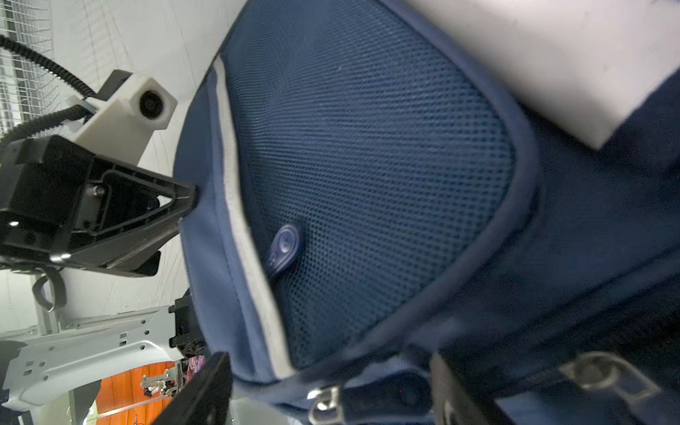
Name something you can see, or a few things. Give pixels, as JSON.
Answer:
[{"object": "metal zip-pull", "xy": [322, 401]}]

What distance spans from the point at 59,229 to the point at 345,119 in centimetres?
18.7

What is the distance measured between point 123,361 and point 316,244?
43.3 centimetres

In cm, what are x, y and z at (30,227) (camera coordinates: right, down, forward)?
(-18.1, 0.8, 15.9)

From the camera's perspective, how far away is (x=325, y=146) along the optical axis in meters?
0.117

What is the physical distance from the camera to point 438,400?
8.3cm

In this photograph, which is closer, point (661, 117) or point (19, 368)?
point (661, 117)

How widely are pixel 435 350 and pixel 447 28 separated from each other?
100mm

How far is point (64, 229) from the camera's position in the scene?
167 mm

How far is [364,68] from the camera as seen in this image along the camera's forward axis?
4.39 inches

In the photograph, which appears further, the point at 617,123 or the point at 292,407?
the point at 292,407

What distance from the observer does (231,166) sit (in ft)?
0.491

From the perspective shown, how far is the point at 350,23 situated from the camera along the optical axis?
0.123m

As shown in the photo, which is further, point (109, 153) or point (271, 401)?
point (109, 153)

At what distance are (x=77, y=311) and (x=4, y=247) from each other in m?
0.755

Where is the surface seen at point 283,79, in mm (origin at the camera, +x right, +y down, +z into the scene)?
(-31, -67, 153)

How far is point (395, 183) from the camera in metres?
0.092

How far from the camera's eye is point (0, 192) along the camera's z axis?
153mm
